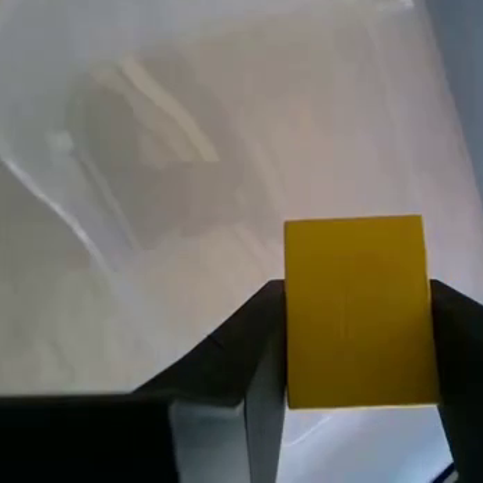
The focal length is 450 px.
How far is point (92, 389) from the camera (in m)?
0.162
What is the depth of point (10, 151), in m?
0.137
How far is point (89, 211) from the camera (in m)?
0.150
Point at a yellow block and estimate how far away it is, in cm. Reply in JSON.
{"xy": [354, 308], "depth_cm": 8.9}
